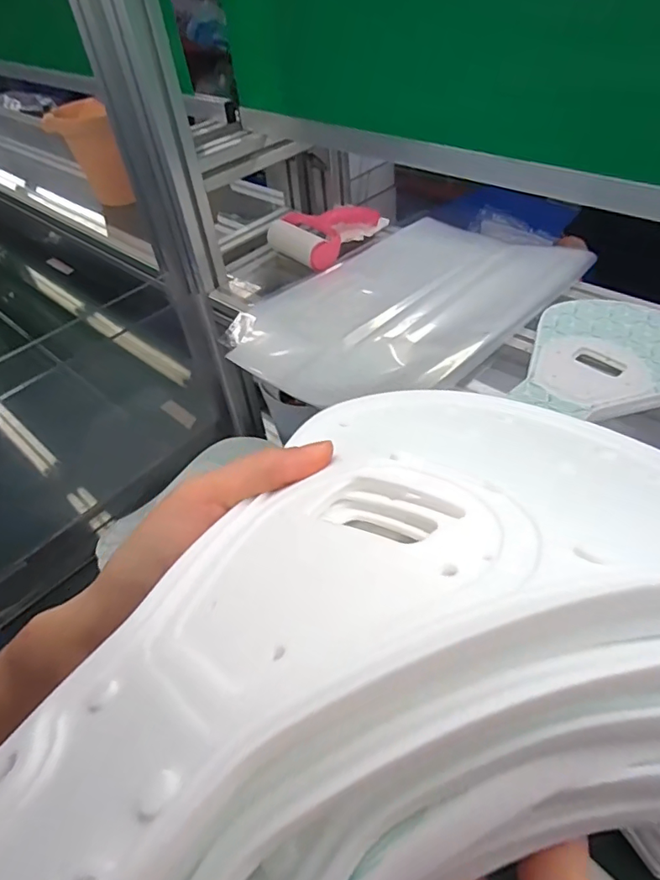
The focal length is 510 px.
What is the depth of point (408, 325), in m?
0.618
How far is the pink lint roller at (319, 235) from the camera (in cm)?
74.3
